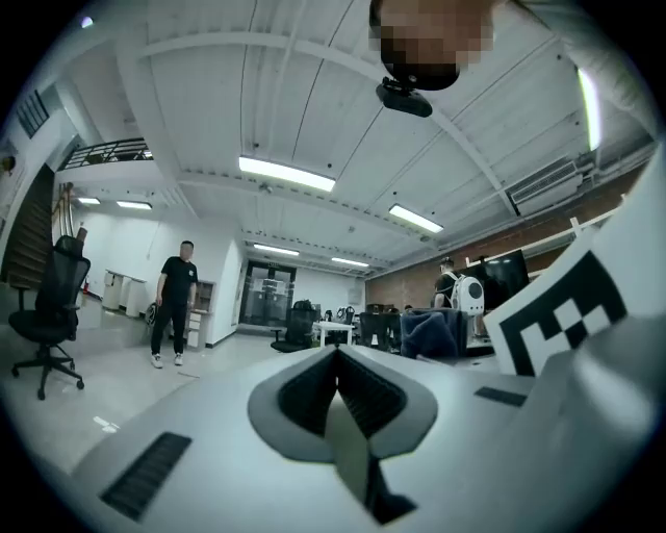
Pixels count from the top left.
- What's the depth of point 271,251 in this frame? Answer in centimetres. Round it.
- 451 cm.
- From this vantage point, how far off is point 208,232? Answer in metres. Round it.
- 2.87 m.
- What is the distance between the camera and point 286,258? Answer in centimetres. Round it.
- 473 cm.
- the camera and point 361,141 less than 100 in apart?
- Yes.
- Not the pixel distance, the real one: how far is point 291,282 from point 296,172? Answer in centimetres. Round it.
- 377 cm.
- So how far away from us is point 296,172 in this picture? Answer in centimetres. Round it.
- 163 cm.
